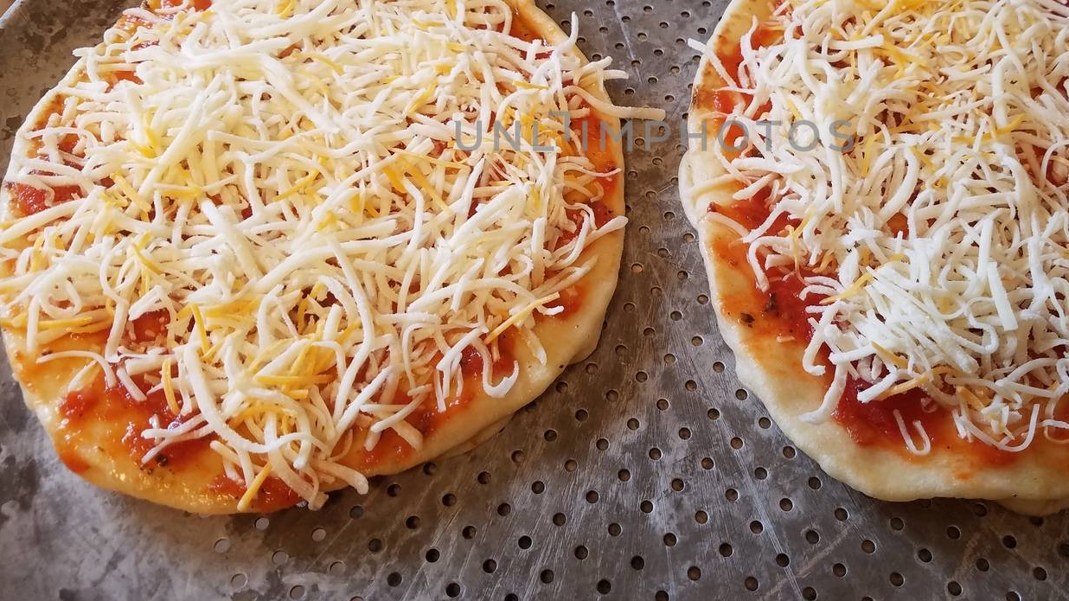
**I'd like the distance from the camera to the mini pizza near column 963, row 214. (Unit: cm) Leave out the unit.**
31.1

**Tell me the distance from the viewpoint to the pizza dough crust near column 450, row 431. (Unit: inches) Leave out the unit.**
11.5

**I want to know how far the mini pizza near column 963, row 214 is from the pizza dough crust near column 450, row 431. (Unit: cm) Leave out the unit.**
14.3

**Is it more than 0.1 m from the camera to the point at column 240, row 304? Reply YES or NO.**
YES

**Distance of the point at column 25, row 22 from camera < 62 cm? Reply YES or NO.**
YES

